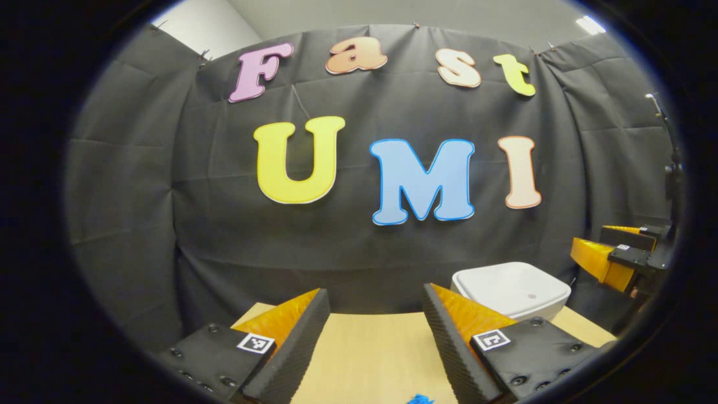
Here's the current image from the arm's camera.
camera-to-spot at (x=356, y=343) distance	0.524m
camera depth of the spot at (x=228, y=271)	0.779m
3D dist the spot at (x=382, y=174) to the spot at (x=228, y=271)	0.843m
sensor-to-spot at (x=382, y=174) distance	0.746m
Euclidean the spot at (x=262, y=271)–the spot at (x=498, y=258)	1.020m
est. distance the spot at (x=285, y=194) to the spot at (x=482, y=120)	0.893m
